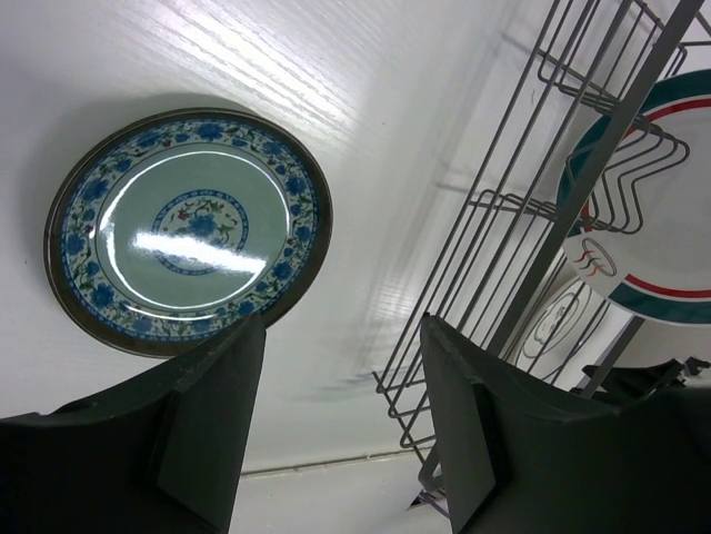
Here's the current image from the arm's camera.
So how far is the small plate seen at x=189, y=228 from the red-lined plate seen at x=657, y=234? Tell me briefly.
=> 35.7 centimeters
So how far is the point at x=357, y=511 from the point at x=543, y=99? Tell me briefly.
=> 52.3 centimeters
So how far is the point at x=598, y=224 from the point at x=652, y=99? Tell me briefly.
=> 10.7 centimeters
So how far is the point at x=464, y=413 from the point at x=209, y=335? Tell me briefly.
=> 22.4 centimeters
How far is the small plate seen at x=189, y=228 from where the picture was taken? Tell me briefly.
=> Depth: 24.0 centimeters.
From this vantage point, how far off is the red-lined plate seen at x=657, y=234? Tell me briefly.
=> Maybe 35.4 centimeters.
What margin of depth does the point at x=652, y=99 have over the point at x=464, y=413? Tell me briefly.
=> Close to 26.7 centimeters.
